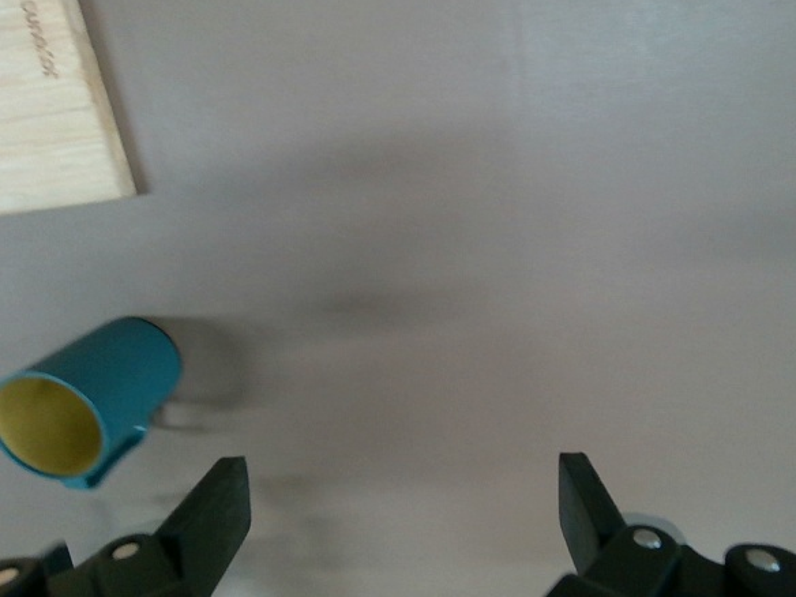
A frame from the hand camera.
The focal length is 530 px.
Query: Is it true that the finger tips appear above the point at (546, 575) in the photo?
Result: Yes.
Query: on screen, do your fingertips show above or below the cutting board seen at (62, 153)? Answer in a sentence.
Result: The fingertips appear below the cutting board seen at (62, 153) in the image.
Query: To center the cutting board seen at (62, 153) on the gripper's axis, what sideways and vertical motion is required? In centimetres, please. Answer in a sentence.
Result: The alignment correction needed for the cutting board seen at (62, 153) in the gripper's frame is 25.5 cm to the left and 11.9 cm up.
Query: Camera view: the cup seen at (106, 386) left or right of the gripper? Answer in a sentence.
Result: Measured against the claw, the cup seen at (106, 386) lies left.
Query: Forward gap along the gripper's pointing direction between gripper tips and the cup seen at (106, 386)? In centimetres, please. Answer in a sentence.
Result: Looking down the gripper's axis, the fingertips are behind the cup seen at (106, 386) by 18.0 cm.
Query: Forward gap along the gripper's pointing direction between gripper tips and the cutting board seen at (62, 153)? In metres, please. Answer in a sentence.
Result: The forward offset of the cutting board seen at (62, 153) from the gripper's fingertips along the tool axis is 0.225 m.
